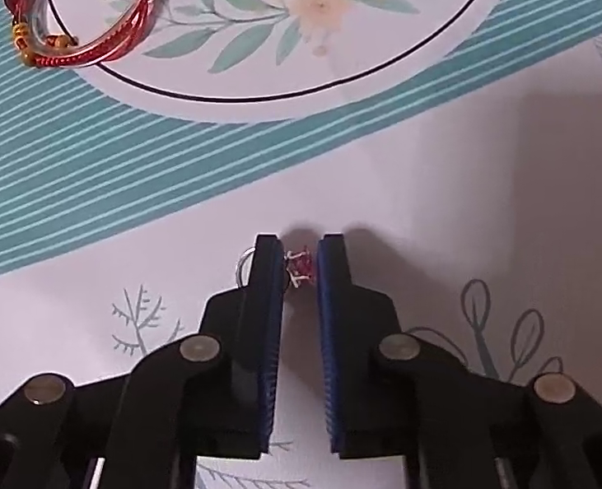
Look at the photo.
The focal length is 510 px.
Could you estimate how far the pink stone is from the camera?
13.6 centimetres.

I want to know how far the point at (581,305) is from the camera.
12.6 centimetres.

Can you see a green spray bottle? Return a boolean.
False

